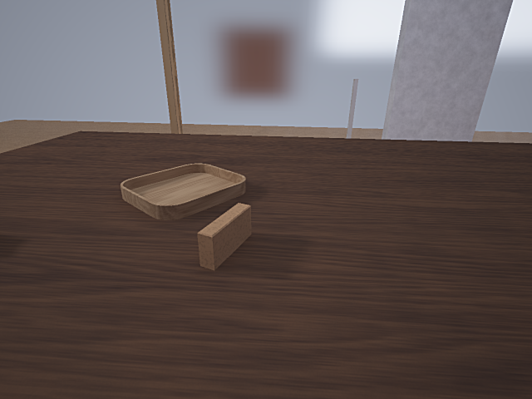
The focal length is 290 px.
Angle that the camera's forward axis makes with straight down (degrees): 67
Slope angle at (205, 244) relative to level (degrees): 90
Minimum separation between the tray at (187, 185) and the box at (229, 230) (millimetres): 56
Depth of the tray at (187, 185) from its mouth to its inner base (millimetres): 12
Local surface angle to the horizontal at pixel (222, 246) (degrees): 90
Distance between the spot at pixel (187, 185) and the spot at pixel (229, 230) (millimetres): 151
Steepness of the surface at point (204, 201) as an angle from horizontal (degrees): 89
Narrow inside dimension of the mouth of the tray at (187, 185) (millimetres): 93
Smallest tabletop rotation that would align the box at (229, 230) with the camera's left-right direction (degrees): 65
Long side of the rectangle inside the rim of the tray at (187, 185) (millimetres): 106
